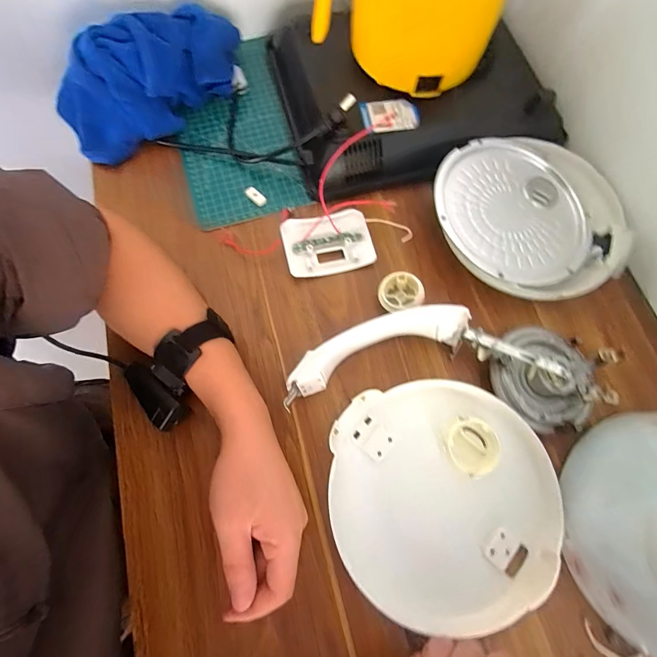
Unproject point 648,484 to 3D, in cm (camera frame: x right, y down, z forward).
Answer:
(25.8, 12.5, 28.3)

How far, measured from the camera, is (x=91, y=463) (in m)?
0.354

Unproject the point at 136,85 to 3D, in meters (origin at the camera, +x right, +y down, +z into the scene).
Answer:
(-0.228, -0.288, 0.417)

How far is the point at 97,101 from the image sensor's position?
42.5 cm

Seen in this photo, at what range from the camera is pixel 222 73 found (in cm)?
46.7

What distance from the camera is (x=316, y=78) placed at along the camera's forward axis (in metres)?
0.441

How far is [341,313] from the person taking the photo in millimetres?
398

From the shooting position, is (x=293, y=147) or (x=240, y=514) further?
(x=293, y=147)

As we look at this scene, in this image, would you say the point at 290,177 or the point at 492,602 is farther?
the point at 290,177

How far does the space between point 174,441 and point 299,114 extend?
0.417 m

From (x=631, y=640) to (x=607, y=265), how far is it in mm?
352

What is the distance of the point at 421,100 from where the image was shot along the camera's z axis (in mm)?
422

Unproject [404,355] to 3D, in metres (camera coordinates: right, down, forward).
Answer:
(0.081, 0.029, 0.378)

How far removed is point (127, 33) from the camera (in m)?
0.395

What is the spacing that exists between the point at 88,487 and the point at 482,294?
46.4cm

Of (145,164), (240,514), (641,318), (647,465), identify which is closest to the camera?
(240,514)

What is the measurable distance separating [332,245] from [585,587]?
402 millimetres

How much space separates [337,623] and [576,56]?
714mm

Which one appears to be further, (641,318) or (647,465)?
(641,318)

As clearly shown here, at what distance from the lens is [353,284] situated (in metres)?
0.405

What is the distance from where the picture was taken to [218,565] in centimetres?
32.0

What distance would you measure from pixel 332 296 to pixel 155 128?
316mm

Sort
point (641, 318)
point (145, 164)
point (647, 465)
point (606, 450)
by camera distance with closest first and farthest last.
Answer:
point (647, 465), point (606, 450), point (641, 318), point (145, 164)
